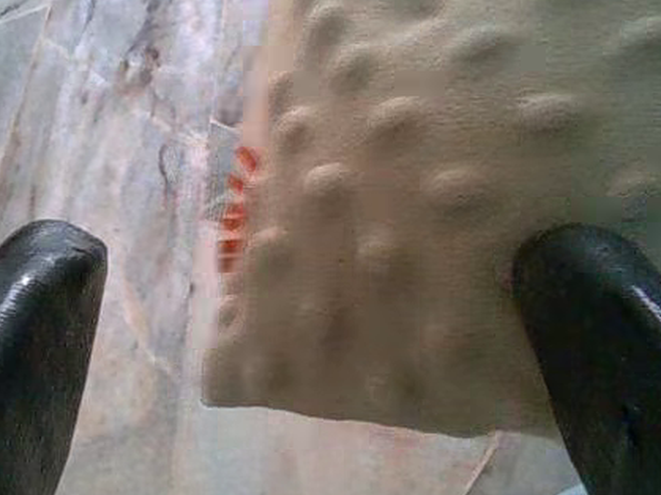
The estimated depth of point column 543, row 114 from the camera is 97 millimetres.
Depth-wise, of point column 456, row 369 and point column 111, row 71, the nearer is point column 456, row 369.
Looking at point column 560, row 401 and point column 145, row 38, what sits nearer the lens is point column 560, row 401.
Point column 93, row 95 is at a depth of 824 millimetres.
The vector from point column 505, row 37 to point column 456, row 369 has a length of 52 millimetres.
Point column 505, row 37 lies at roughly 101 millimetres from the camera.
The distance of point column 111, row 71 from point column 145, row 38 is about 65 millimetres.
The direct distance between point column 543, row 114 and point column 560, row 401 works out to 41 millimetres.
